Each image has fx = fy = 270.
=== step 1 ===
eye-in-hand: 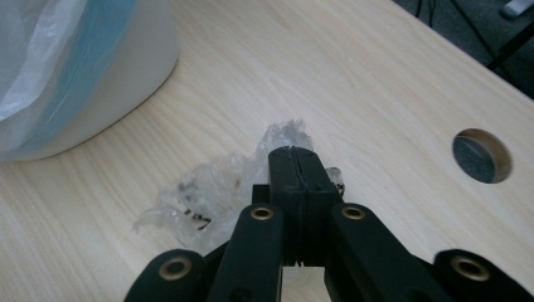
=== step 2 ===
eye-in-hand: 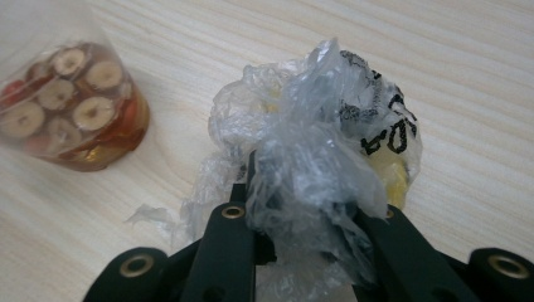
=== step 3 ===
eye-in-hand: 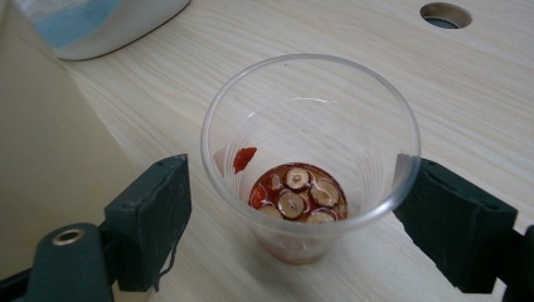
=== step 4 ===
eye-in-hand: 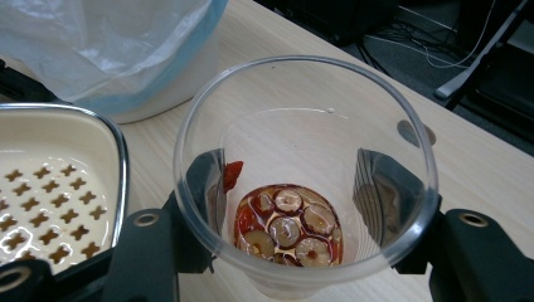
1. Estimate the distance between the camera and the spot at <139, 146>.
29.0 centimeters
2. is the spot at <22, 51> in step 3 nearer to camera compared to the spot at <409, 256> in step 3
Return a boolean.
true
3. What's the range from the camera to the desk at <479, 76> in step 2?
14.0 centimeters
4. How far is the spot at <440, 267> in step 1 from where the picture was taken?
6.0 centimeters
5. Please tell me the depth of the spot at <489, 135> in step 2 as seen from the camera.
12.8 centimeters
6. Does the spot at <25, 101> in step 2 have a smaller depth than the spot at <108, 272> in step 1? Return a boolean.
true
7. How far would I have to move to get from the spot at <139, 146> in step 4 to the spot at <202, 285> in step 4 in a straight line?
16.0 centimeters
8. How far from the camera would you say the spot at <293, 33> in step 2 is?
15.3 centimeters
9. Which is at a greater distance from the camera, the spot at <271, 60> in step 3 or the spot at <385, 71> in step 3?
the spot at <385, 71> in step 3
